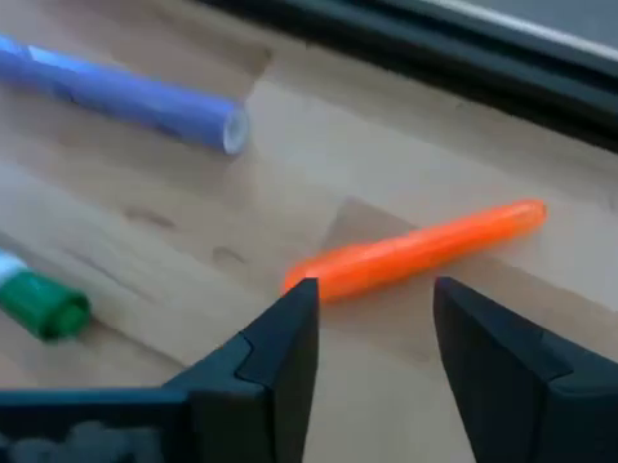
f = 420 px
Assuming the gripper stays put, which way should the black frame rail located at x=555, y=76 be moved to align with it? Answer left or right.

left

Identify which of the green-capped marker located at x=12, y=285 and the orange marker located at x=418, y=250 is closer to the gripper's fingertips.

orange marker

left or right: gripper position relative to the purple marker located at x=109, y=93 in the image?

right

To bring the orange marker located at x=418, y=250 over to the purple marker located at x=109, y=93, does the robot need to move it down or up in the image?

up

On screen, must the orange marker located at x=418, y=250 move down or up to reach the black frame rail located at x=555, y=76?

up

